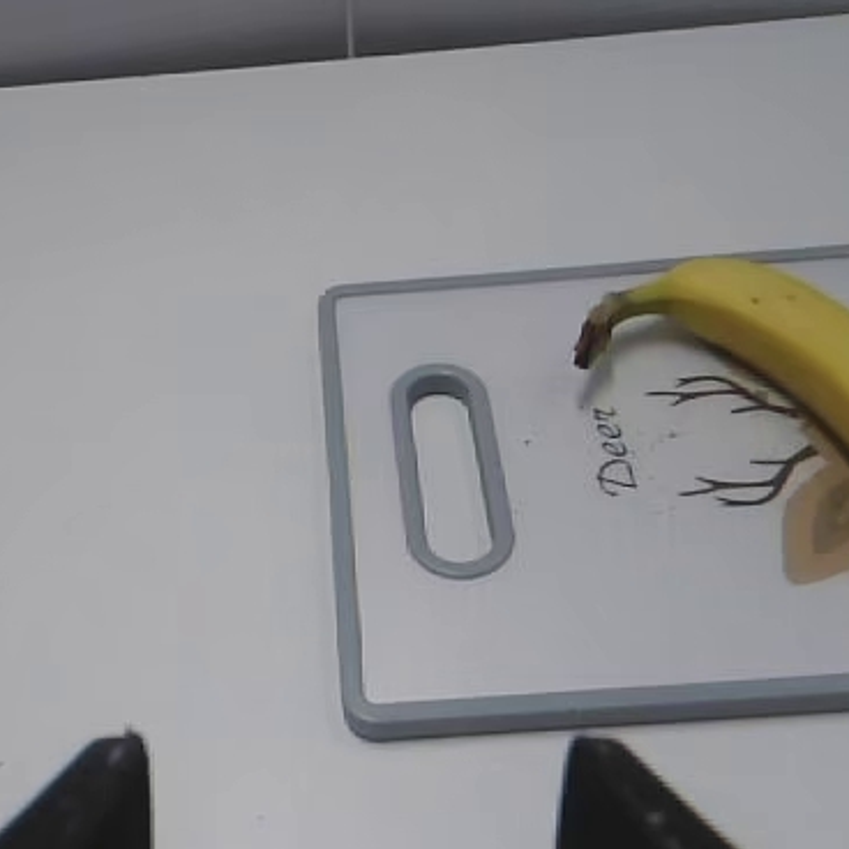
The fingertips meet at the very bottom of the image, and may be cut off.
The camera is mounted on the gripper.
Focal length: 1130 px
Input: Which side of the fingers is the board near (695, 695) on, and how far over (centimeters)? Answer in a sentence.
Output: I need to move sideways to line up with the board near (695, 695), and the move is 11.5 centimeters to the right.
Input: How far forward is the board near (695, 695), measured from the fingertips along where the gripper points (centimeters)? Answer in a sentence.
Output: Moving straight along its axis, the tool tip reaches the level of the board near (695, 695) after 22.5 centimeters.
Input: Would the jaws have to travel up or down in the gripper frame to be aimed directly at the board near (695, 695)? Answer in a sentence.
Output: In the tool frame, the vertical direction toward the board near (695, 695) is down.
